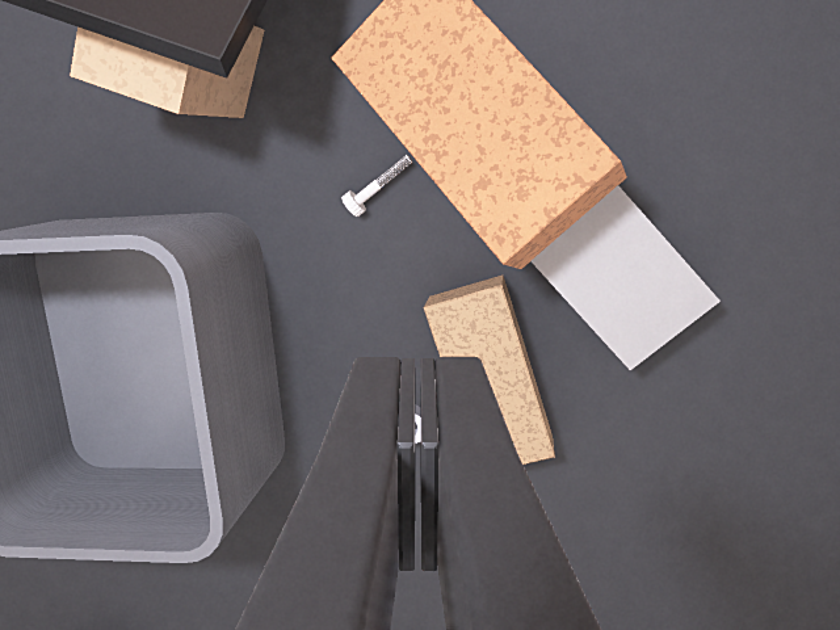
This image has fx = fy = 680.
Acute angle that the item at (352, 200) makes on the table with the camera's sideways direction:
38 deg
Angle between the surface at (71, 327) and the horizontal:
0 deg
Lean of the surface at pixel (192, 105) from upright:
0 deg
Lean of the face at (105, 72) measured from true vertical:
90 deg
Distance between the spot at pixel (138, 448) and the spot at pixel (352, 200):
0.19 m
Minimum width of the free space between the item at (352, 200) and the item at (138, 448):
0.05 m
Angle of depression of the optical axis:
73 deg
